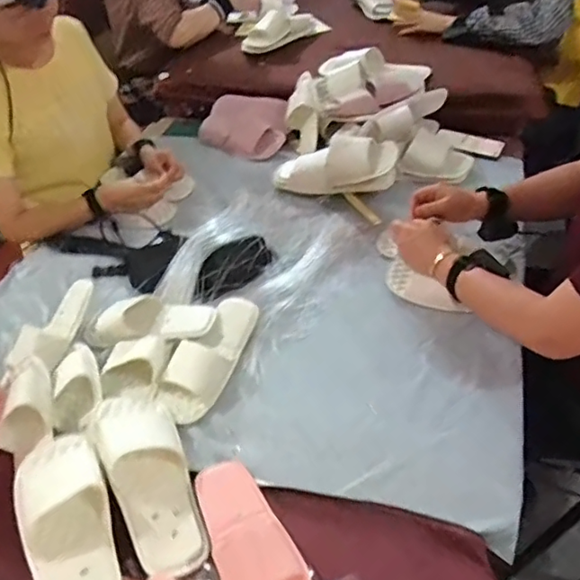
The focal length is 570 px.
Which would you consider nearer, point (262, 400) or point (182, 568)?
point (182, 568)

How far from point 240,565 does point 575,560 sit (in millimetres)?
888

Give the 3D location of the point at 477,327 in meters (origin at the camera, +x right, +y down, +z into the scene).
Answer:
(0.286, 0.057, 0.863)

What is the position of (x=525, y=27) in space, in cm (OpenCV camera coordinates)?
(53.2, -59.3, 127.8)

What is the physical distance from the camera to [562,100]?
1533 mm

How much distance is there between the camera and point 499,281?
809mm

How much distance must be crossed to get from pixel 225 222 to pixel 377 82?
435 millimetres

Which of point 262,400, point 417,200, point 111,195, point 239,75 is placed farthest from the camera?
point 239,75

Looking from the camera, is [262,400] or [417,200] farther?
[417,200]

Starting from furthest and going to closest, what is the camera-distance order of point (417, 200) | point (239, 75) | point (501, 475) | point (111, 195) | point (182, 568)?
point (239, 75) → point (111, 195) → point (417, 200) → point (501, 475) → point (182, 568)

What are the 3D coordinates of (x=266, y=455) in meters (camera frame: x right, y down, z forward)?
(-0.033, 0.234, 0.801)

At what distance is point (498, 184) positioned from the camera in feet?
3.888

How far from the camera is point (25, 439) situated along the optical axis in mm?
825

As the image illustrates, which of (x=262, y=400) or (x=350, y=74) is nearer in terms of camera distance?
(x=262, y=400)

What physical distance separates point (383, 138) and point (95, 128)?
0.597 meters

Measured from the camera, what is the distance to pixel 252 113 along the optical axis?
51.47 inches

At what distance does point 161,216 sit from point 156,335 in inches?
14.16

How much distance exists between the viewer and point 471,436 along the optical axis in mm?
779

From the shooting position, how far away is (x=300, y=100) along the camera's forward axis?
1.243m

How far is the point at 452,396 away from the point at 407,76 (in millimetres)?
674

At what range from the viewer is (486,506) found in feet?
2.360

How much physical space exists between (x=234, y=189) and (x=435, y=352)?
56.9cm

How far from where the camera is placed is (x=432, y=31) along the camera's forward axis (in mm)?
1442
